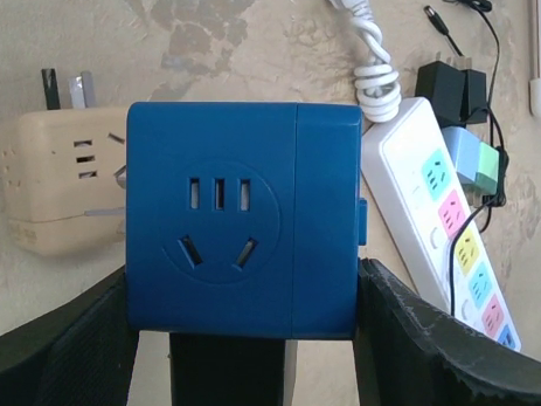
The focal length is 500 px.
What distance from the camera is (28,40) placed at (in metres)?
0.24

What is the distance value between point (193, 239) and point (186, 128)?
0.03 metres

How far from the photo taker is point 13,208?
220 mm

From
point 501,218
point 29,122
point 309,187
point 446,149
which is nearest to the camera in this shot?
point 309,187

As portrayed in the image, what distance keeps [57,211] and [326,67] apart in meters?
0.24

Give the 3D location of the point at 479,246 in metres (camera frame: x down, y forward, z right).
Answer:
(0.040, 0.460, 0.193)

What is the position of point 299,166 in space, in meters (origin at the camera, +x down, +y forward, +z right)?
(-0.009, 0.119, 0.007)

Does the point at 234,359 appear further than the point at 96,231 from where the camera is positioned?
No

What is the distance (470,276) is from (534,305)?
8.95 inches

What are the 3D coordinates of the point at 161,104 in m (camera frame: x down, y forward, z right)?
(-0.024, 0.123, -0.027)

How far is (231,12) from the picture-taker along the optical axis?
0.32 metres

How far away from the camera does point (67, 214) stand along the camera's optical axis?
198 millimetres

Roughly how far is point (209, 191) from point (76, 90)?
0.520 feet

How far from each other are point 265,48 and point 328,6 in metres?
0.07

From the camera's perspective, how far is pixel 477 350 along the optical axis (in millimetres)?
83

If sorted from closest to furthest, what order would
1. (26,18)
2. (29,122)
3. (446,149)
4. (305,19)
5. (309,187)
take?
(309,187) → (29,122) → (26,18) → (305,19) → (446,149)

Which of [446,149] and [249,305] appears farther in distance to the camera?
[446,149]

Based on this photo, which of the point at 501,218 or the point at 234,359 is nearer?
the point at 234,359

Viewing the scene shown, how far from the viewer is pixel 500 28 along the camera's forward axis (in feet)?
1.79

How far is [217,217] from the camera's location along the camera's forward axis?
0.395 ft

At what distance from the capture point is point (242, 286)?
0.12 meters

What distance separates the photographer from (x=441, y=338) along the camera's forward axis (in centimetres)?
8.9
